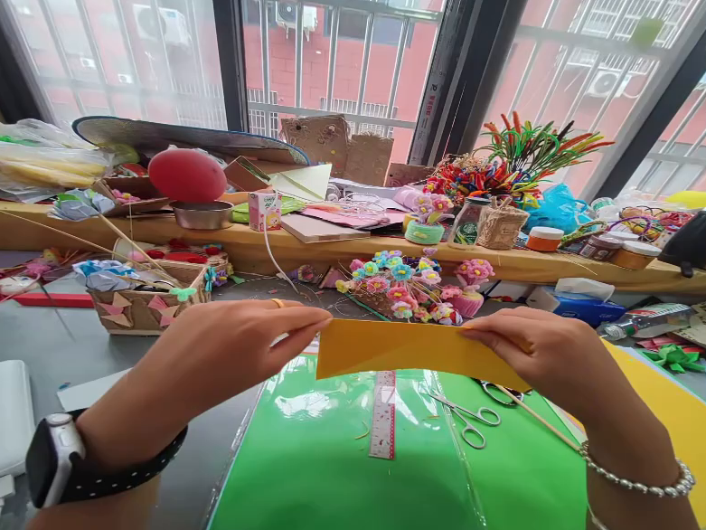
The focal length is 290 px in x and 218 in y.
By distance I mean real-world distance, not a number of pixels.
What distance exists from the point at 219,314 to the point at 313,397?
0.796 ft

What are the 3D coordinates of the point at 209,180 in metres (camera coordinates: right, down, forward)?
(-0.240, -0.186, 0.505)

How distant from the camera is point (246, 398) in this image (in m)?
0.314

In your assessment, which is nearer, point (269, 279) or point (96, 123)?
point (269, 279)

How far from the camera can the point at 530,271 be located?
0.569 meters

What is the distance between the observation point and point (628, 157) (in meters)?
0.989

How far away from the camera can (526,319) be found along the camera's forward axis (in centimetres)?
17.9

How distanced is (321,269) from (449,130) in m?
0.801

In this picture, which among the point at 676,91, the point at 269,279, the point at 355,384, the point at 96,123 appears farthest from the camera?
the point at 676,91

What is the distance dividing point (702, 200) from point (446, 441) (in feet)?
5.195

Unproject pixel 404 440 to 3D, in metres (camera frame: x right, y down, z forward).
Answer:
(0.052, 0.238, 0.277)

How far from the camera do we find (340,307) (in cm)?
52.2

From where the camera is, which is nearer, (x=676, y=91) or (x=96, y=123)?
(x=96, y=123)

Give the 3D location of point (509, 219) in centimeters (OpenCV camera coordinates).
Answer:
(30.0, -11.4, 53.8)

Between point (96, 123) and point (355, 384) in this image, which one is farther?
point (96, 123)

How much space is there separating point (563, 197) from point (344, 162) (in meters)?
0.708

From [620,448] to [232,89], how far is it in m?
1.269

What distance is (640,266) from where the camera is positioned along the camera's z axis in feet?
1.757

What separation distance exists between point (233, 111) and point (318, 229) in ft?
2.513

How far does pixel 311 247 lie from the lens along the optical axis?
54.7 cm

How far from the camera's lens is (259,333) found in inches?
5.84

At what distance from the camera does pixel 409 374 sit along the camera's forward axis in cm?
36.7

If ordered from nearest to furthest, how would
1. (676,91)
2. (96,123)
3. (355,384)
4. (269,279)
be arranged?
(355,384) → (269,279) → (96,123) → (676,91)
